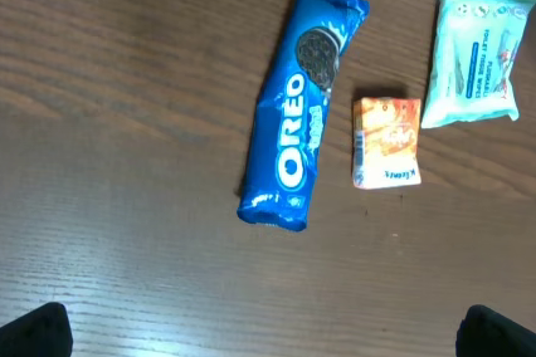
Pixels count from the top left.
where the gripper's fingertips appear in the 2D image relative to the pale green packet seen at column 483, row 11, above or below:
below
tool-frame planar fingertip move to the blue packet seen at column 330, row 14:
0.05 metres right; 0.05 metres up
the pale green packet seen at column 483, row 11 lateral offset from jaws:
0.19 metres right
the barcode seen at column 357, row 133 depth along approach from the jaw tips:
0.25 metres
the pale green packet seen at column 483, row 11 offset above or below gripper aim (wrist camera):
0.05 metres up
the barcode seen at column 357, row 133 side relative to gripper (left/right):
right
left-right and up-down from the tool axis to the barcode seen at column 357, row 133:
0.08 metres right; 0.04 metres down
